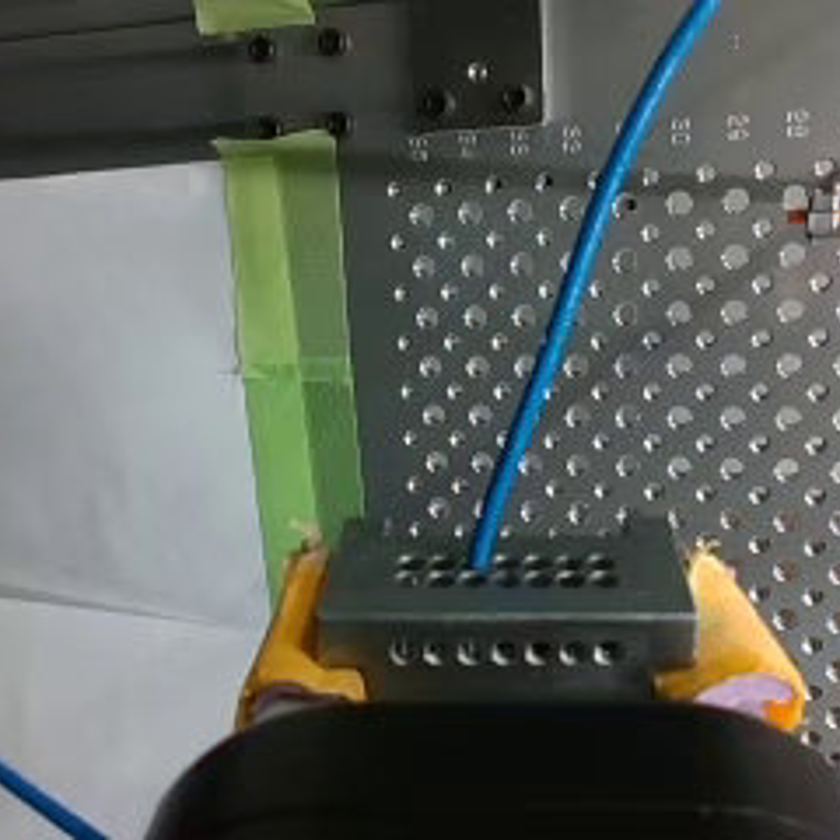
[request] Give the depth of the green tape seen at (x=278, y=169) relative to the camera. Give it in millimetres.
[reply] That's 424 millimetres.
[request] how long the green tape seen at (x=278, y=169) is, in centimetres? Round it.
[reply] It measures roughly 16 centimetres.
